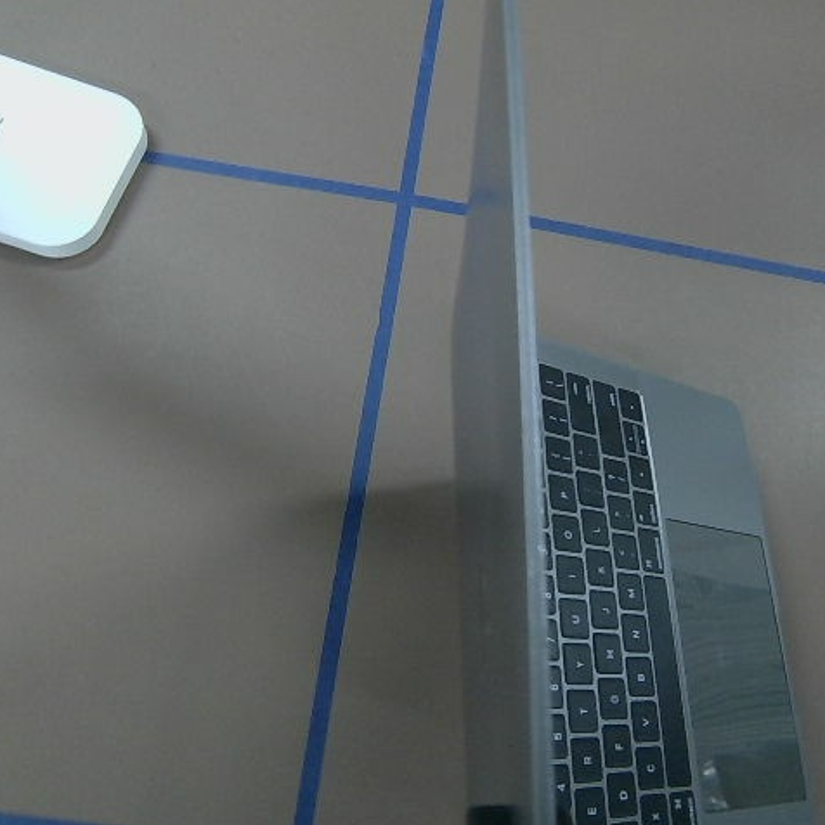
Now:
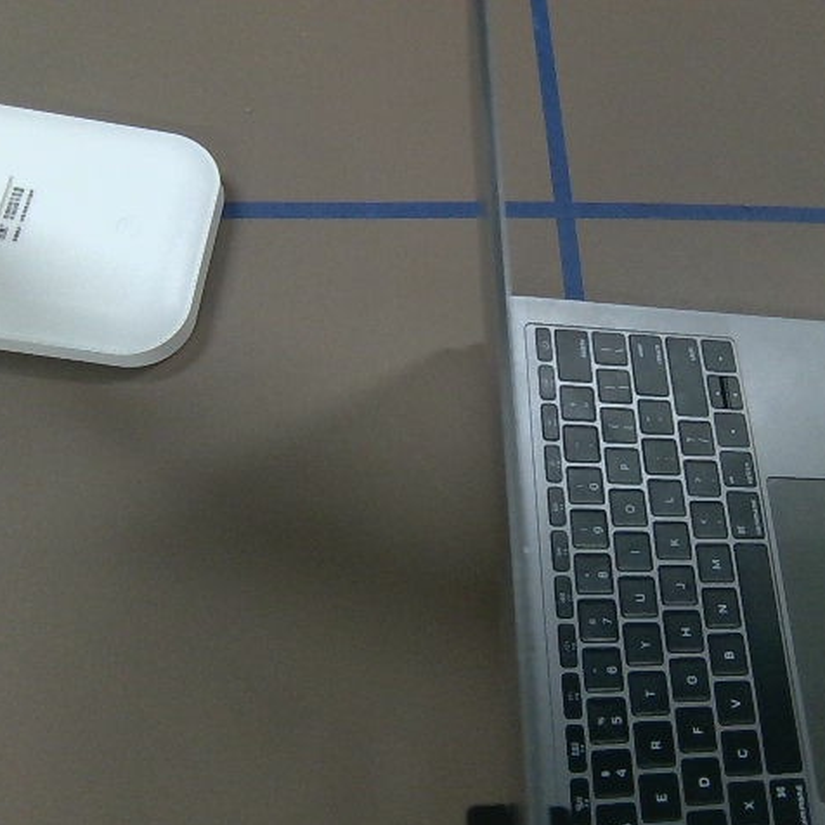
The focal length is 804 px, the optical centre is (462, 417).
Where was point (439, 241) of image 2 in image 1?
[301, 205]
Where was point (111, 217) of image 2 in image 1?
[56, 147]
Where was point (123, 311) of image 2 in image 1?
[49, 215]
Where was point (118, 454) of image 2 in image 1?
[25, 316]
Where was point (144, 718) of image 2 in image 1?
[2, 497]
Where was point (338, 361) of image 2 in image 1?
[202, 279]
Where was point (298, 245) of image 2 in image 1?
[193, 190]
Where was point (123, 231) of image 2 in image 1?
[62, 158]
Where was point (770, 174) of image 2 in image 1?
[579, 197]
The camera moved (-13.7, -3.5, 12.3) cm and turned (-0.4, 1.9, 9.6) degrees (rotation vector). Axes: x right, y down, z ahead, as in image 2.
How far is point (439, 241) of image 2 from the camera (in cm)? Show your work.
Match in image 1: (301, 205)
Lens distortion: small
Without the rotation = (301, 205) rotated by (0.4, -1.9, -9.6) degrees = (239, 230)
Shift in x = 239 - 439 = -200 px
Pixels from centre = 239 - 462 = -223 px
Depth = (focal length * move right - pixels from centre * move ahead) / shift = (804 * (-13.7) - (-223) * 12.3) / (-200) = (-11014.8 - (-2742.9)) / (-200) = -8271.9 / (-200) = 41.4 cm
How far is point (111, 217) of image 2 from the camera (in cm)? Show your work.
Match in image 1: (56, 147)
Lens distortion: small
Without the rotation = (56, 147) rotated by (0.4, -1.9, -9.6) degrees = (-20, 211)
Shift in x = -20 - 111 = -131 px
Pixels from centre = -20 - 462 = -482 px
Depth = (focal length * move right - pixels from centre * move ahead) / shift = (804 * (-13.7) - (-482) * 12.3) / (-131) = (-11014.8 - (-5928.6)) / (-131) = -5086.2 / (-131) = 38.8 cm
